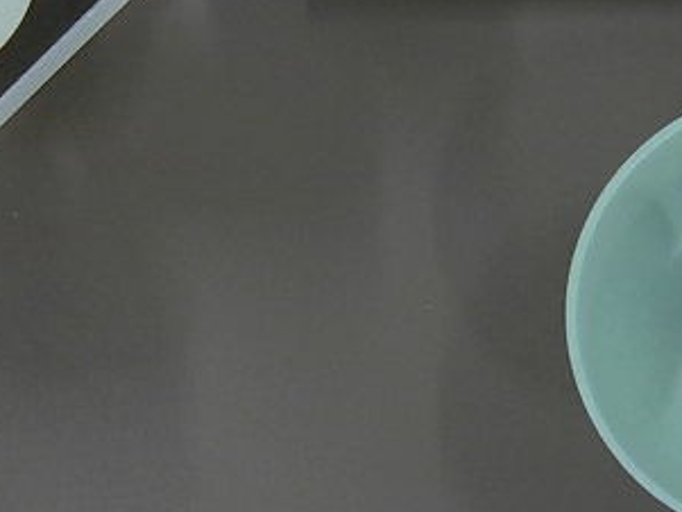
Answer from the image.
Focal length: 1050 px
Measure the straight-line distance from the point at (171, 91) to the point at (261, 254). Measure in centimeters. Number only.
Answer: 7.0
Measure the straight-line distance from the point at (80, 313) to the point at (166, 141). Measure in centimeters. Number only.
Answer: 7.3
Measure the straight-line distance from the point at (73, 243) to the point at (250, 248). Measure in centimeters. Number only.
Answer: 6.9
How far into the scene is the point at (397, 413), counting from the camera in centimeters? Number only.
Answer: 38.3
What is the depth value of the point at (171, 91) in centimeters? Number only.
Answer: 40.0
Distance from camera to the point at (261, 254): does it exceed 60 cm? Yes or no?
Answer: no
